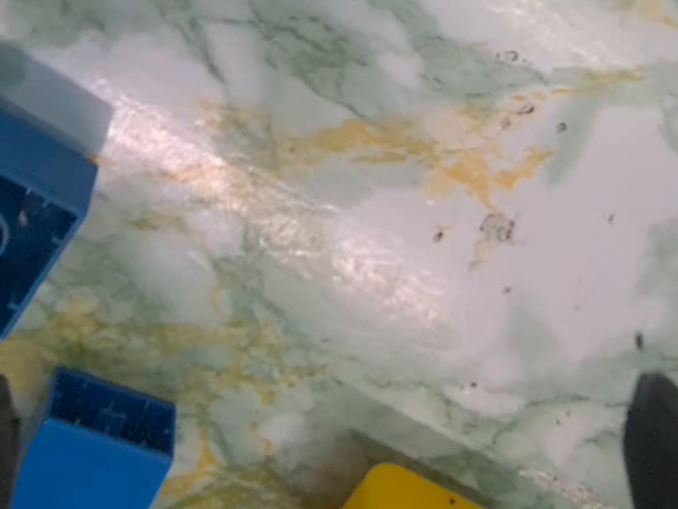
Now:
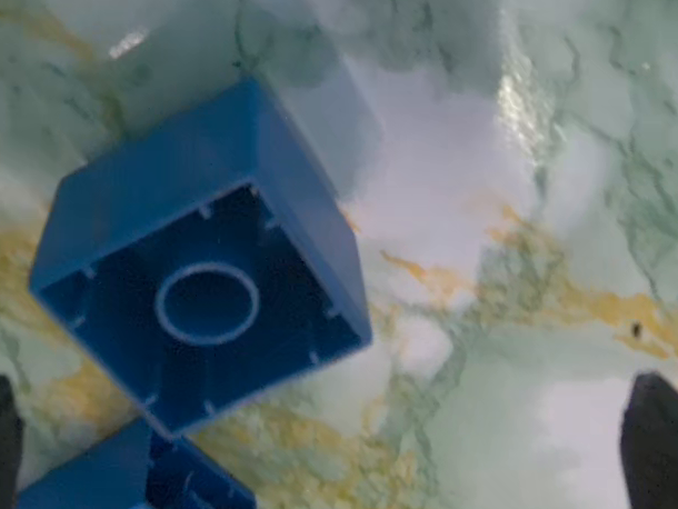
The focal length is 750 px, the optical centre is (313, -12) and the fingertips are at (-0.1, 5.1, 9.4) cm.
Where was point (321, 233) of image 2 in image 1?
[44, 168]
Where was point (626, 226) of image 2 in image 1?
[298, 75]
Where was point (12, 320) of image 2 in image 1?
out of view
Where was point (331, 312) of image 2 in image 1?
[64, 212]
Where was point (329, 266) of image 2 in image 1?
[50, 184]
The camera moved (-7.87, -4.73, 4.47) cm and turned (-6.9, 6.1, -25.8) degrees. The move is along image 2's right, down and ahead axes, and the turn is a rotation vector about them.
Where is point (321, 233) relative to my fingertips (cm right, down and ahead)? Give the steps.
Match in image 1: (44, 168)
Lens distortion: small
Corrected for the turn = (44, 168) rotated by (6.9, -6.1, 25.8) degrees = (-78, -73)
Shift in x = -78 - 321 = -399 px
Pixels from centre = -78 - 313 = -391 px
Depth = (focal length * move right - pixels from centre * move ahead) / shift = (750 * (-7.87) - (-391) * 4.47) / (-399) = (-5902.5 - (-1747.77)) / (-399) = -4154.73 / (-399) = 10.4 cm
Right of the camera: about 0.1 cm
Down from the camera: about 3.2 cm
Offset = (right, down, depth) - fingertips = (0.1, 3.2, 10.4) - (-0.1, 5.1, 9.4) = (0.2, -1.9, 1.0) cm
Between the fingers? no
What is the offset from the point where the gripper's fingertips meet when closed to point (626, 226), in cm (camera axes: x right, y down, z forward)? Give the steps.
Match in image 1: (298, 75)
Lens distortion: small
Corrected for the turn = (298, 75) rotated by (6.9, -6.1, 25.8) degrees = (204, -45)
Shift in x = 204 - 626 = -422 px
Pixels from centre = 204 - 313 = -109 px
Depth = (focal length * move right - pixels from centre * move ahead) / shift = (750 * (-7.87) - (-109) * 4.47) / (-422) = (-5902.5 - (-487.23)) / (-422) = -5415.27 / (-422) = 12.8 cm
Right of the camera: about 5.3 cm
Down from the camera: about 3.8 cm
Offset = (right, down, depth) - fingertips = (5.3, 3.8, 12.8) - (-0.1, 5.1, 9.4) = (5.4, -1.3, 3.4) cm
Between the fingers? no
